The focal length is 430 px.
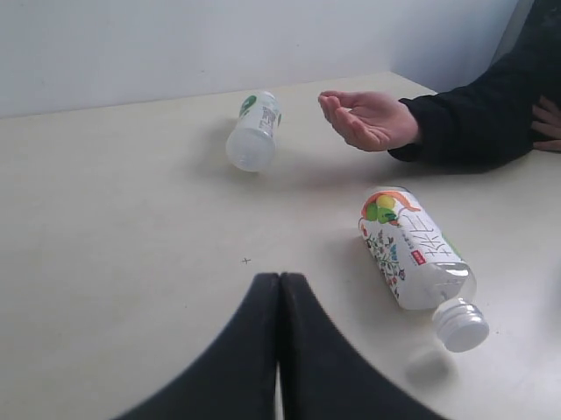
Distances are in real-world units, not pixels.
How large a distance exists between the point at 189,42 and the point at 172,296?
450 mm

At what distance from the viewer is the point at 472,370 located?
354 millimetres

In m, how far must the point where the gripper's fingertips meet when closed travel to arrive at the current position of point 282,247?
0.332

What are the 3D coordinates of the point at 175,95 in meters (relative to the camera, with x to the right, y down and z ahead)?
(-0.172, -0.159, 0.723)

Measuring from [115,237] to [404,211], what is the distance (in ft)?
0.941

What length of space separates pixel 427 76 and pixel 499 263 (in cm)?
75.7

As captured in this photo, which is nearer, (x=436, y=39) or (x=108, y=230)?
(x=108, y=230)

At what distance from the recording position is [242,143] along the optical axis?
53.1 centimetres

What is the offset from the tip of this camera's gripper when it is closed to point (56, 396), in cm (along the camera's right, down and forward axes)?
(-15.1, 10.7, 17.3)

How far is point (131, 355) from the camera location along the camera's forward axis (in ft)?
1.069

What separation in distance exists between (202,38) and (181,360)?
525mm

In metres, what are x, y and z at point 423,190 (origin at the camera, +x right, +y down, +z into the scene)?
(0.197, 0.000, 0.588)

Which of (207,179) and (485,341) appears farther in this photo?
(207,179)

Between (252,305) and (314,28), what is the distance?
793 mm

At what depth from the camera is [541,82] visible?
25.59 inches

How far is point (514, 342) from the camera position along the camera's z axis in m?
0.385

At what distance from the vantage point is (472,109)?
0.563 m

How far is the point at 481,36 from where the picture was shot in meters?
1.162

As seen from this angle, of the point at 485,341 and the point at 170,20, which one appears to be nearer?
the point at 485,341

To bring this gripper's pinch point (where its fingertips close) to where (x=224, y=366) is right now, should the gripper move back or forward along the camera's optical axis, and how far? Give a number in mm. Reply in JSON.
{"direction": "back", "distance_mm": 47}

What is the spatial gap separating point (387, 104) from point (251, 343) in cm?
47.8

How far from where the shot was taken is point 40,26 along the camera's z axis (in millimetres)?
554

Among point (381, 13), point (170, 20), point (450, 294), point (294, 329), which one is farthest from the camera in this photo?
point (381, 13)

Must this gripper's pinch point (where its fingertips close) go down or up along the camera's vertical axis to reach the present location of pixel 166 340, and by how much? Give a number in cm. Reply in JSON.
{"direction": "down", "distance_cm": 8.6}

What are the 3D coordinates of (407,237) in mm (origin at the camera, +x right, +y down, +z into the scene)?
(118, 43, 397)

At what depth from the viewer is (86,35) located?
1.942 ft

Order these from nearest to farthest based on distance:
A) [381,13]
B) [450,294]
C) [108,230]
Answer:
[450,294]
[108,230]
[381,13]
